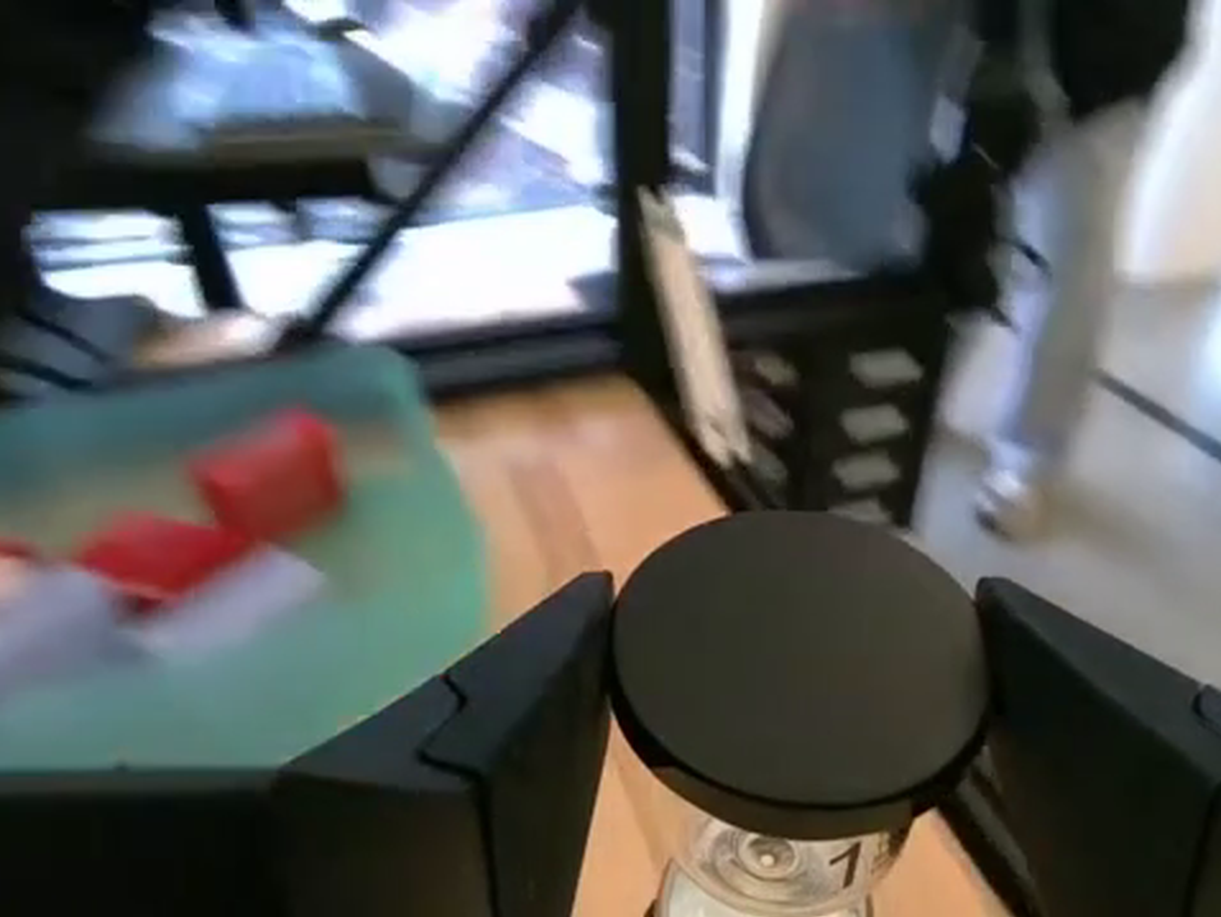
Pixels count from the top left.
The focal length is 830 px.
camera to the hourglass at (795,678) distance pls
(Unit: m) In this image, the depth of the hourglass at (795,678) is roughly 0.092 m.
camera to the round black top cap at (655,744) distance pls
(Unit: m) In this image, the depth of the round black top cap at (655,744) is roughly 0.087 m.
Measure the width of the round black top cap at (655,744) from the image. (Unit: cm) Width-wise, the round black top cap at (655,744) comes in at 4.2 cm.
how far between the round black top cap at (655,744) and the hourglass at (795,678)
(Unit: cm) Between the round black top cap at (655,744) and the hourglass at (795,678), the distance is 1.7 cm.
